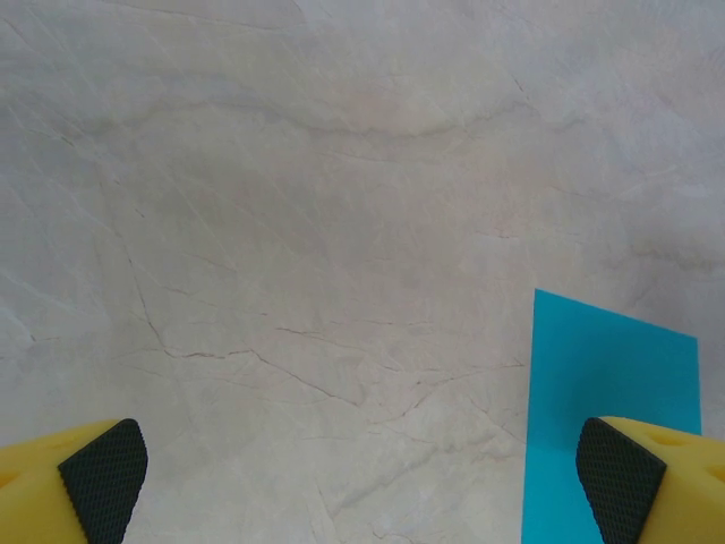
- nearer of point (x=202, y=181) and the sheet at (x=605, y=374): Point (x=202, y=181).
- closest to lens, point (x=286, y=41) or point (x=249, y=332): Point (x=249, y=332).
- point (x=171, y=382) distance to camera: 184 mm.
